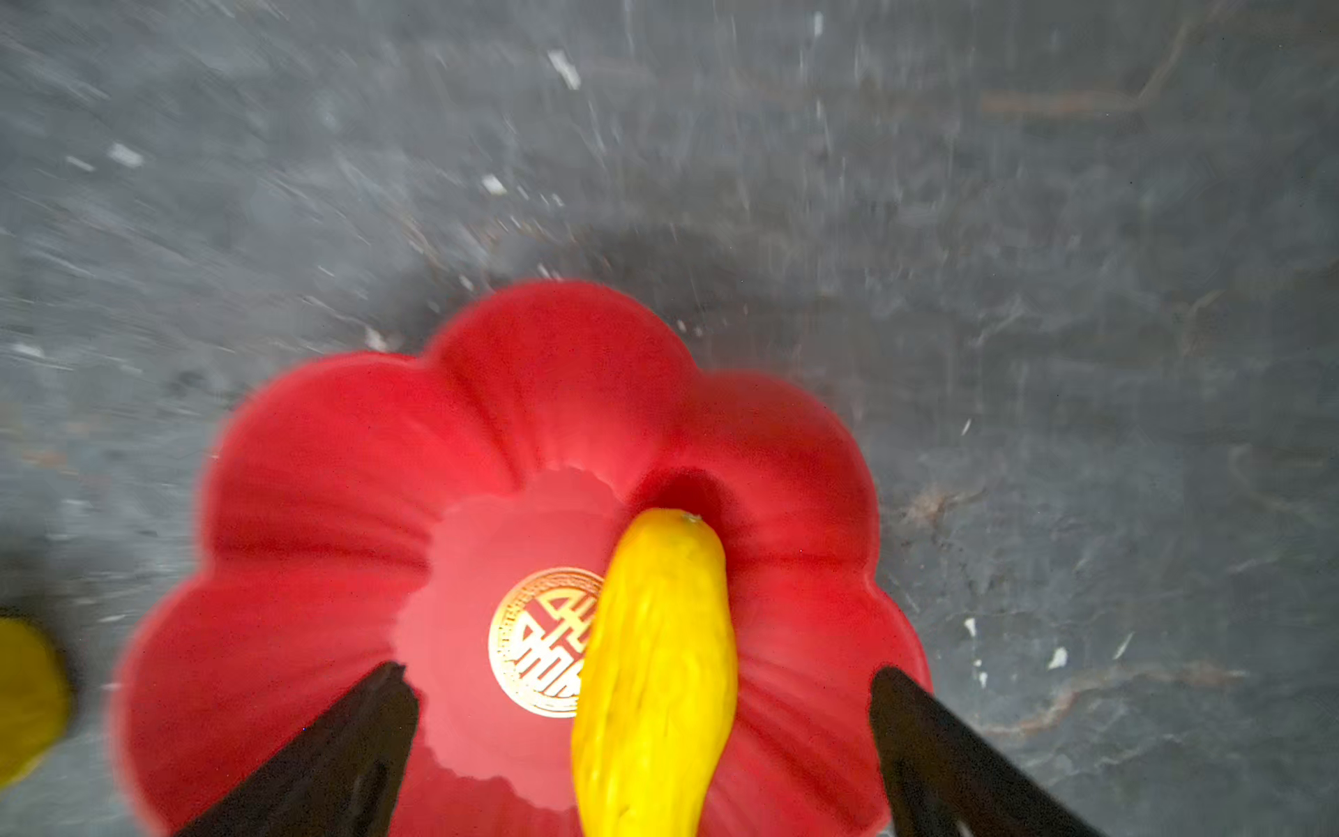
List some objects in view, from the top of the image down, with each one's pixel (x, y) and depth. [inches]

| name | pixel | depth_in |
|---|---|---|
| red flower-shaped bowl | [455, 513] | 7.4 |
| yellow banana | [656, 707] | 5.7 |

